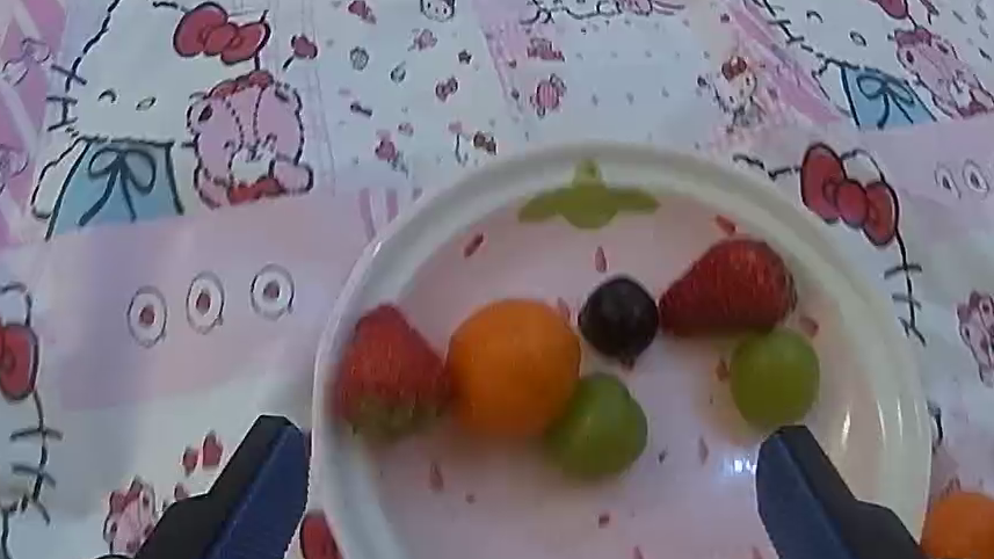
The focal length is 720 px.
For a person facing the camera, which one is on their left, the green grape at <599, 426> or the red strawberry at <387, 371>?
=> The green grape
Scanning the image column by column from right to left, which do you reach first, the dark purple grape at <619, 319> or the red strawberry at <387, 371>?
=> The dark purple grape
